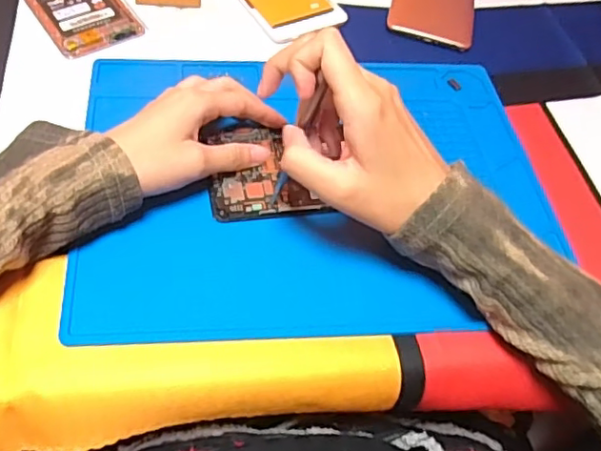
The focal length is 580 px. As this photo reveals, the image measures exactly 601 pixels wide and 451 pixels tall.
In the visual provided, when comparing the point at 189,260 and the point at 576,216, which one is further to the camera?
the point at 576,216

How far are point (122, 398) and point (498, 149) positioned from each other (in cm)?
31.2

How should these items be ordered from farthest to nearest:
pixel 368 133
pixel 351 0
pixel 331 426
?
pixel 351 0 → pixel 331 426 → pixel 368 133

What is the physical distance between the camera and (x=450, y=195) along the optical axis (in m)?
0.322

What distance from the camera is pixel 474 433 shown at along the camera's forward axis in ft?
1.610

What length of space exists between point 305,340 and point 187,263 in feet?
0.276

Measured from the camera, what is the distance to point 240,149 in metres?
0.378

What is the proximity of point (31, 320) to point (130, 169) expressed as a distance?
0.099 metres

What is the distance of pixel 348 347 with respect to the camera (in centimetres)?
34.9

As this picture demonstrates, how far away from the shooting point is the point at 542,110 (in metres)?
0.485

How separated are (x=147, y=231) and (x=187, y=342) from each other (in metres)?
0.073

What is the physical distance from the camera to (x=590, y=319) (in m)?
0.326

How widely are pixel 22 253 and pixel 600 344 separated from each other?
1.001ft

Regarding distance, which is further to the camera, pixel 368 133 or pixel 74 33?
pixel 74 33

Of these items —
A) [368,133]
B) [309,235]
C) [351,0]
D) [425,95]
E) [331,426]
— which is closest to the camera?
[368,133]

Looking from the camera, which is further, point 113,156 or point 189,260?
point 189,260

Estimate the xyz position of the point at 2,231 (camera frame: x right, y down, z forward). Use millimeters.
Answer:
(-153, 3, 287)

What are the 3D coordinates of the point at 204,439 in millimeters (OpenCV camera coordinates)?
(-67, 143, 410)

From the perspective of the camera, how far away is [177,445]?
410 millimetres

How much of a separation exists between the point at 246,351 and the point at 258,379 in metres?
0.017

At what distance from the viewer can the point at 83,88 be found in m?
0.416

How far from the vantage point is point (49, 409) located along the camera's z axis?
0.306 m

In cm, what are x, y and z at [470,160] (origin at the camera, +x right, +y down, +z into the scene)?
(12.4, -4.9, 44.1)
